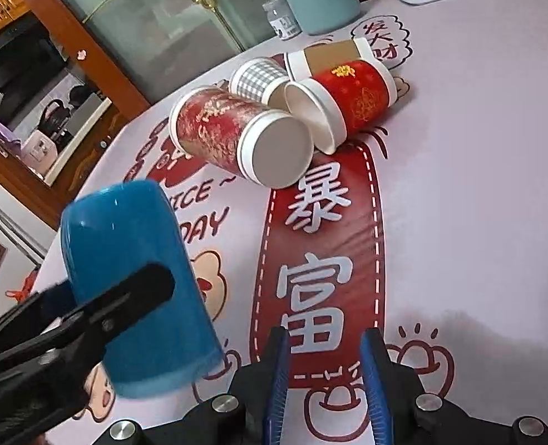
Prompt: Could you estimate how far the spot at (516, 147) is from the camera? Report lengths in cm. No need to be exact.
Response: The estimated depth of the spot at (516, 147) from the camera is 20 centimetres.

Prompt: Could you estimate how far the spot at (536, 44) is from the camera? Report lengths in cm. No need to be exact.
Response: The estimated depth of the spot at (536, 44) from the camera is 25 centimetres.

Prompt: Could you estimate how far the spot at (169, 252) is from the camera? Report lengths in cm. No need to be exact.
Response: The estimated depth of the spot at (169, 252) from the camera is 16 centimetres.

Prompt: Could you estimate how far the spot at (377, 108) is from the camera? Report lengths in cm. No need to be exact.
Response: The estimated depth of the spot at (377, 108) from the camera is 27 centimetres.

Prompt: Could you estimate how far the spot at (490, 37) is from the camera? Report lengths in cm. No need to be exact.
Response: The estimated depth of the spot at (490, 37) from the camera is 29 centimetres.

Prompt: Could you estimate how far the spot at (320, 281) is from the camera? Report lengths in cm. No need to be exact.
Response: The estimated depth of the spot at (320, 281) from the camera is 22 centimetres.

